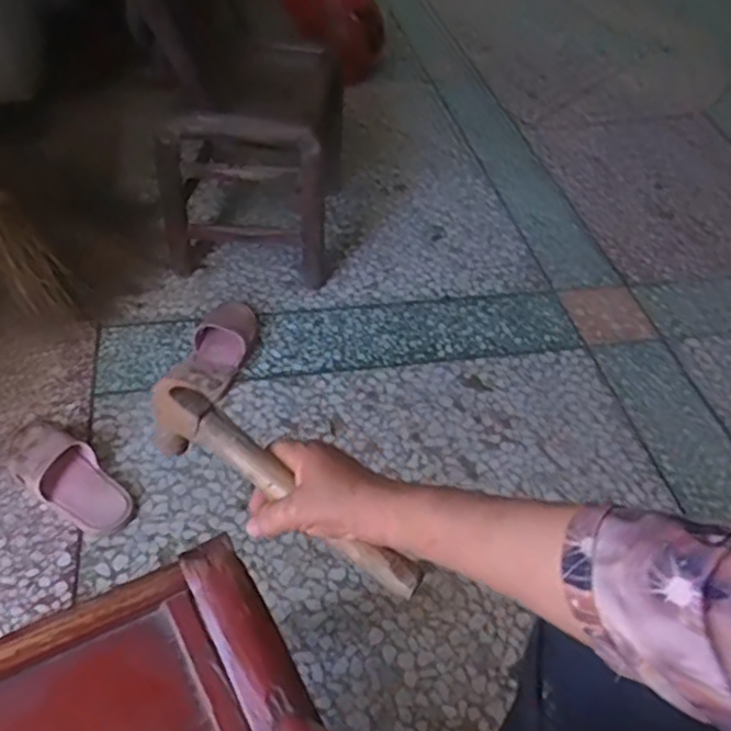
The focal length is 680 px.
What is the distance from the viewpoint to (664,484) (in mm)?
1017

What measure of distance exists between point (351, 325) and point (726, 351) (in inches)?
26.63

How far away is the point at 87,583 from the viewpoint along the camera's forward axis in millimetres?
838

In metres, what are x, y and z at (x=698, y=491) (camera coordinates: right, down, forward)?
(0.494, 0.186, 1.012)

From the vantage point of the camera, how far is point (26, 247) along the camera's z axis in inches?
41.55

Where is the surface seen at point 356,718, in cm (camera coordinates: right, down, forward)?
(-1.0, 39.4, 76.0)

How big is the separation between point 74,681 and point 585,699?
1.156 ft

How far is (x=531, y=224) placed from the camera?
56.66 inches

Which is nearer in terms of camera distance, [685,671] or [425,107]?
[685,671]

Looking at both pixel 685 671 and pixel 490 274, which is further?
pixel 490 274

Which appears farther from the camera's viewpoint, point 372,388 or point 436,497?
point 372,388

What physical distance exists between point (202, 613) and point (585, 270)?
1.078 m

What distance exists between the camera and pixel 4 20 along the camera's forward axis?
4.238ft

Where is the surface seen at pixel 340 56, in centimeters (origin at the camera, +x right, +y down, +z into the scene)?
(-6.2, -77.9, 171.9)

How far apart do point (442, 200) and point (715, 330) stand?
0.600 m

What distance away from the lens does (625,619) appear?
34.6 centimetres

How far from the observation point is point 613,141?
66.24 inches

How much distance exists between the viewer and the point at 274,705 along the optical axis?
1.583 feet

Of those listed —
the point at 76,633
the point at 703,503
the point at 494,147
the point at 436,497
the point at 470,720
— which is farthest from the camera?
the point at 494,147

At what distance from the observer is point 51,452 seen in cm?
89.1

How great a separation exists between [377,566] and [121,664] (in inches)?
8.02

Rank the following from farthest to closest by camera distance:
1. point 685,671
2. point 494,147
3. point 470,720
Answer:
point 494,147 → point 470,720 → point 685,671

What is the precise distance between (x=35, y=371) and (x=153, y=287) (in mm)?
253
